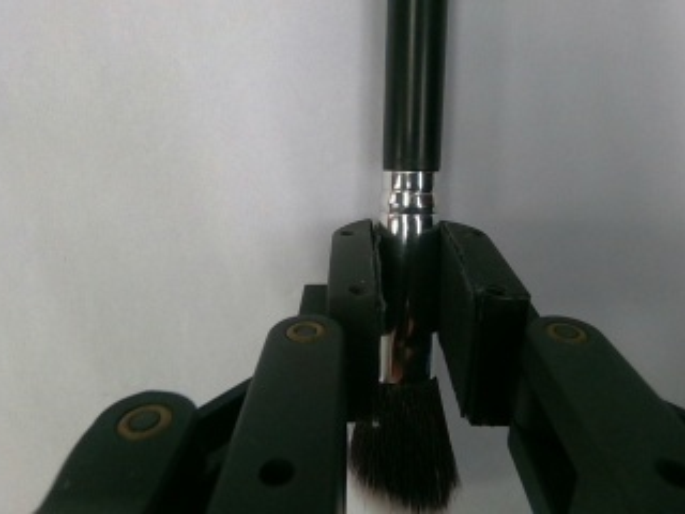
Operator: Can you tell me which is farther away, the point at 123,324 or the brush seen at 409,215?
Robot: The point at 123,324
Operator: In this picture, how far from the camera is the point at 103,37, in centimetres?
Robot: 9.8 centimetres
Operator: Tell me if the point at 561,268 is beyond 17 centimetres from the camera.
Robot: No
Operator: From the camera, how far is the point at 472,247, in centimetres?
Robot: 8.4 centimetres
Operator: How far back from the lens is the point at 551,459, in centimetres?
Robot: 6.6 centimetres
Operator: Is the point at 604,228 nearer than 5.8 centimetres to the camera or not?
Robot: No
